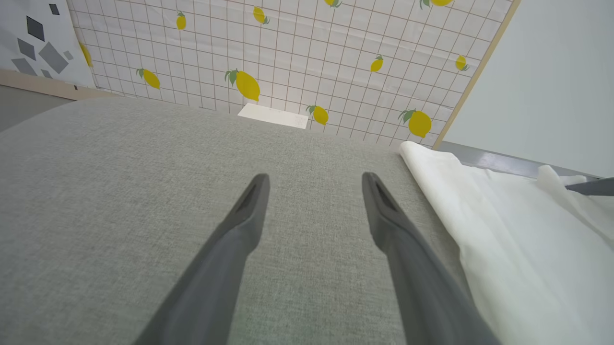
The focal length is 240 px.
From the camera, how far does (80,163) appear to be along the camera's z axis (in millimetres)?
192

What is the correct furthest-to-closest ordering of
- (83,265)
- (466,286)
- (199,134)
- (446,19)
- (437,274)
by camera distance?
1. (446,19)
2. (199,134)
3. (466,286)
4. (83,265)
5. (437,274)

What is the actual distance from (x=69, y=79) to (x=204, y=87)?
0.51 m

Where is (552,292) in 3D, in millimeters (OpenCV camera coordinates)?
(181, 95, 161)

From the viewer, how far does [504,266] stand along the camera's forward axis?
17.3cm

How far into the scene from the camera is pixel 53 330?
0.10 m

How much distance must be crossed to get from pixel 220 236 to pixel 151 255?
0.10 m

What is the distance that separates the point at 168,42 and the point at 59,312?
2.619 feet

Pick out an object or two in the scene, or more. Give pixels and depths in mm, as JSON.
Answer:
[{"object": "lemon-patterned grid wall", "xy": [288, 53], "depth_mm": 691}]

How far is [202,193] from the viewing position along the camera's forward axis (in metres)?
0.18

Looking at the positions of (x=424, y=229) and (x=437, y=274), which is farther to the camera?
(x=424, y=229)

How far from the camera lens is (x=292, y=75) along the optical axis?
2.383 ft

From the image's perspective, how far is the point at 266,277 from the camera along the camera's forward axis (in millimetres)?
139

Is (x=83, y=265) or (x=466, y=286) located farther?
(x=466, y=286)

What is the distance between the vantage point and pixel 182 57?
0.73m

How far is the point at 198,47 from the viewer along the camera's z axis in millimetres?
707

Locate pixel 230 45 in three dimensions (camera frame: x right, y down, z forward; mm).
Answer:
(-220, -348, 696)

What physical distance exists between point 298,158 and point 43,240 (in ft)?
0.64
